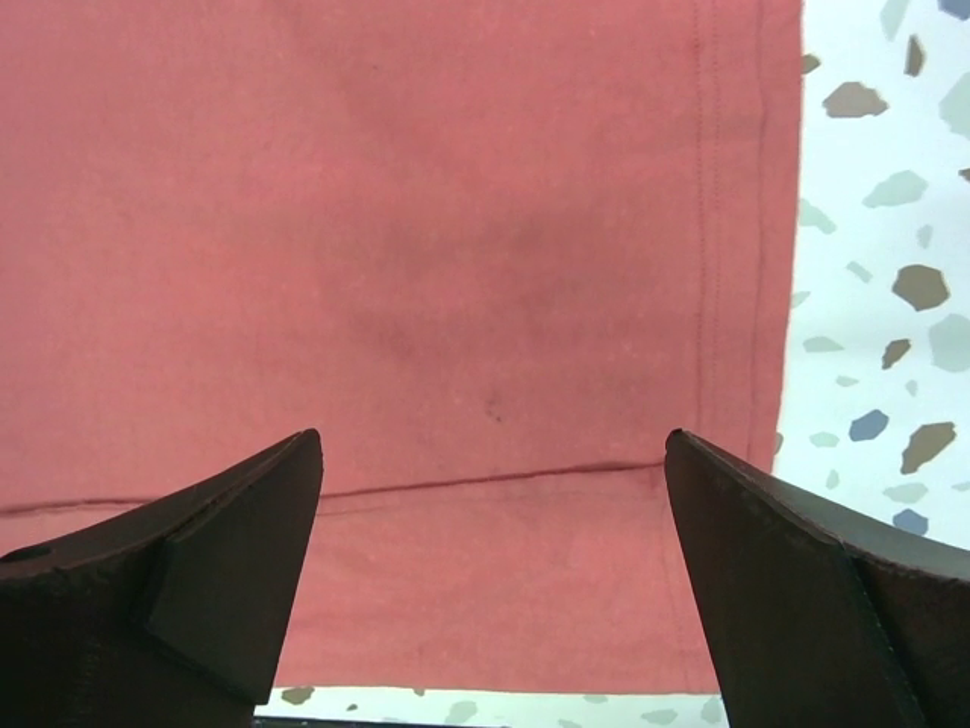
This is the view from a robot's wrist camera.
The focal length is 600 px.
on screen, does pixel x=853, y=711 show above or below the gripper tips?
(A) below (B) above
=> (A) below
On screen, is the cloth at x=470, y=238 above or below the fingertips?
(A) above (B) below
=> (A) above
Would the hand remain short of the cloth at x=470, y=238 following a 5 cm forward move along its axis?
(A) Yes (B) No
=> (A) Yes
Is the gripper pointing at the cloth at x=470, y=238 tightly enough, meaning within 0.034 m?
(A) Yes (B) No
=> (A) Yes
